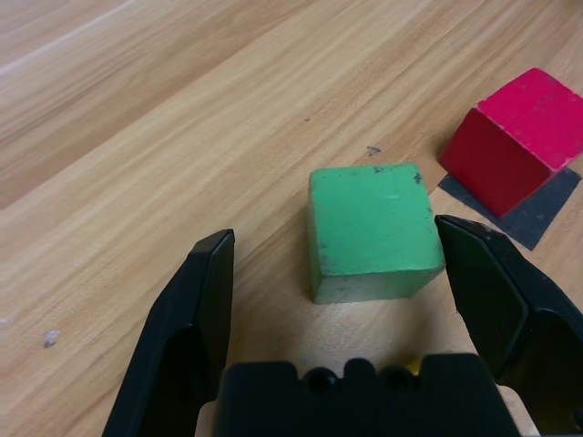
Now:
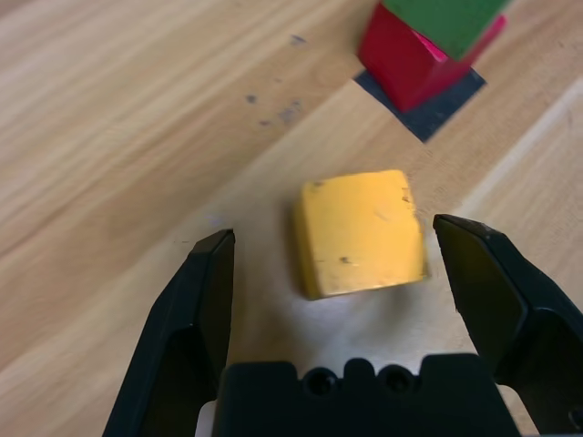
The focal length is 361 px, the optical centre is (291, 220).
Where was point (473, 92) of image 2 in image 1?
[572, 190]
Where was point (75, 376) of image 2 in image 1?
out of view
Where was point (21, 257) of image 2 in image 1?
[94, 418]
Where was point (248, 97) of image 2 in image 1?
hidden
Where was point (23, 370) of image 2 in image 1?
out of view
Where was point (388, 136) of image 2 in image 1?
hidden
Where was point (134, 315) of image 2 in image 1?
out of view
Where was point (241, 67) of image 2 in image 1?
hidden
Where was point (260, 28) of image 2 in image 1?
[334, 142]
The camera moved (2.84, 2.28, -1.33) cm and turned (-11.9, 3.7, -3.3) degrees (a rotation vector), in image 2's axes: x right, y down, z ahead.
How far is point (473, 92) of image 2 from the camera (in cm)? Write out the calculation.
Same point in image 1: (572, 190)
Lens distortion: small
Corrected for the turn = (572, 190) rotated by (11.9, -3.7, 3.3) degrees = (548, 131)
Parallax in x = 548 - 473 = 75 px
Pixels from centre = 548 - 291 = 257 px
Depth = (focal length · move right - pixels from centre · move ahead) / parallax = (361 · 2.84 - 257 · (-1.33)) / 75 = (1025.24 - (-341.81)) / 75 = 1367.05 / 75 = 18.2 cm
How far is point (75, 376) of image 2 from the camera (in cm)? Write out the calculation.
Same point in image 1: out of view, so can't triangulate
Depth ≈ 13.2 cm
